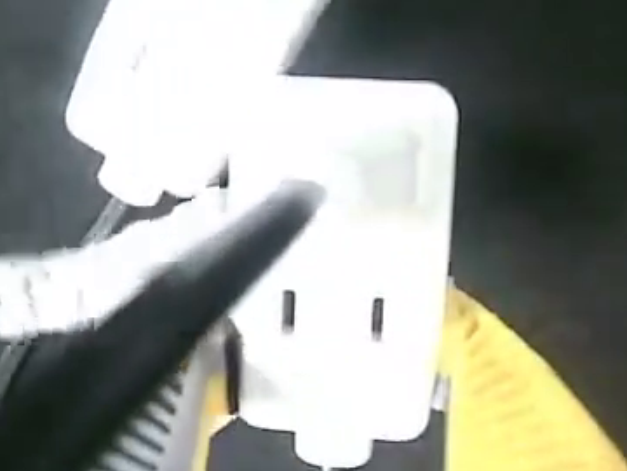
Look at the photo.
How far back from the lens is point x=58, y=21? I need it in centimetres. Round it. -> 15
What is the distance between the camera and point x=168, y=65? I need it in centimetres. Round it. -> 13
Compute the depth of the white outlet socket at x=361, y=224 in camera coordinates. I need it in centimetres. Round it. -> 11
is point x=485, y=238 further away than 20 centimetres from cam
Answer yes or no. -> No
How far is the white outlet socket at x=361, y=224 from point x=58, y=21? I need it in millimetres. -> 79
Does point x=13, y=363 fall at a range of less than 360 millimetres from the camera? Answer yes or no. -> Yes
